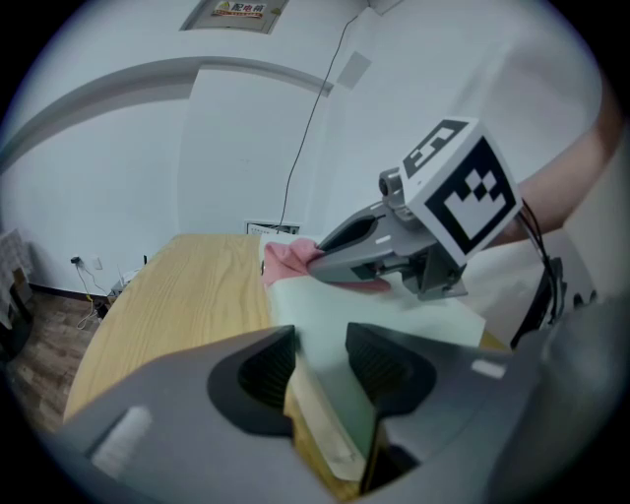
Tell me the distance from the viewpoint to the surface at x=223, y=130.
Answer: 48.4 centimetres
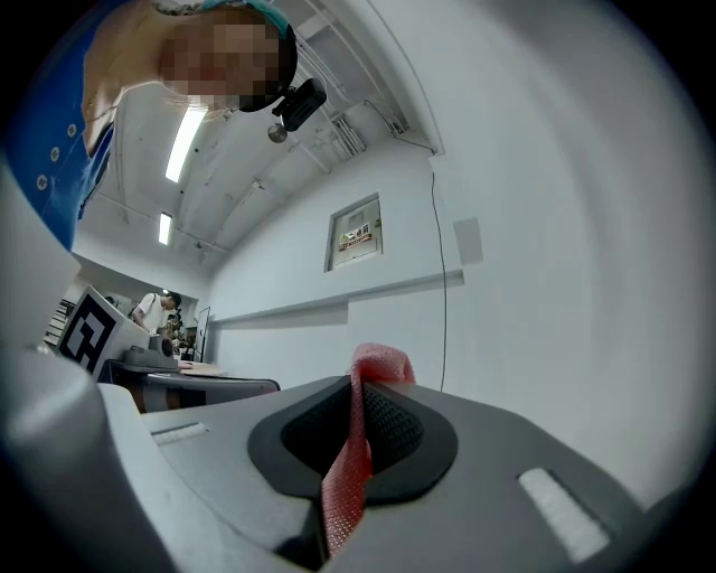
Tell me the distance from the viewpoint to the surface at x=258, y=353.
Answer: 164.3 centimetres
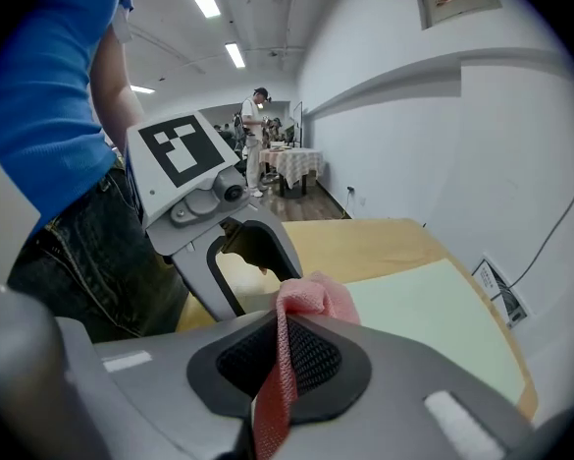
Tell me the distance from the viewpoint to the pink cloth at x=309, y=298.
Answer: 10.6 centimetres
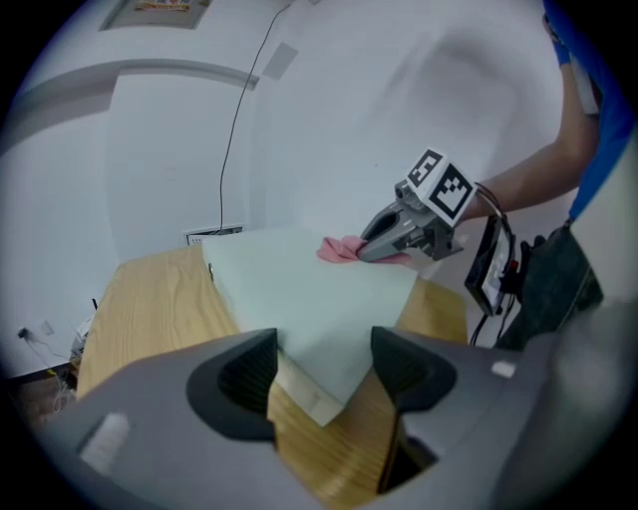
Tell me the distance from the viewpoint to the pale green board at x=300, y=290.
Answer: 15.8 centimetres
